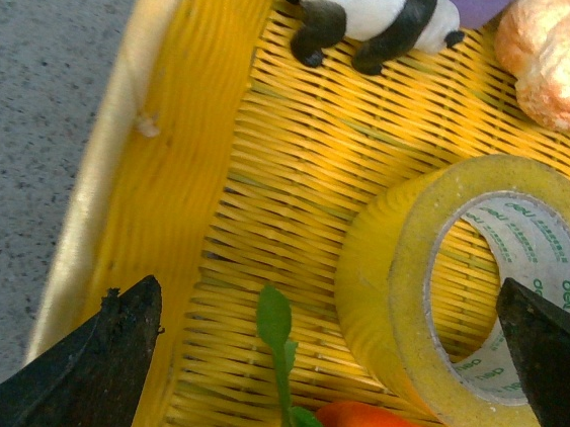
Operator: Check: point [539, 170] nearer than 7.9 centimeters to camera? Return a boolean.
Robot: false
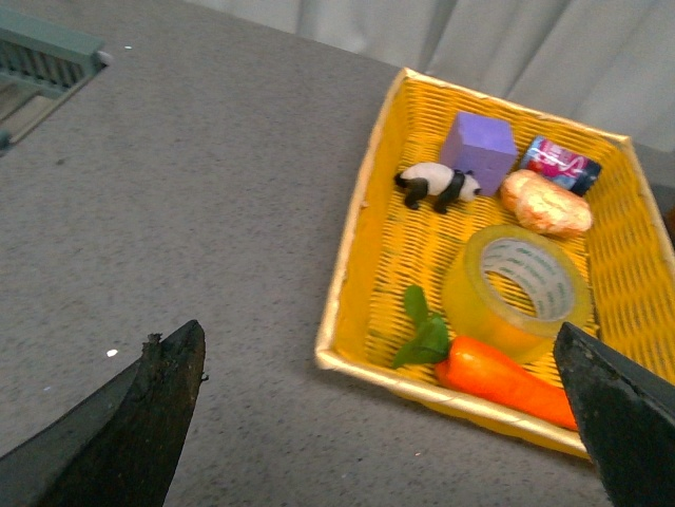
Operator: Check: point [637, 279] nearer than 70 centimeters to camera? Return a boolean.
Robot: true
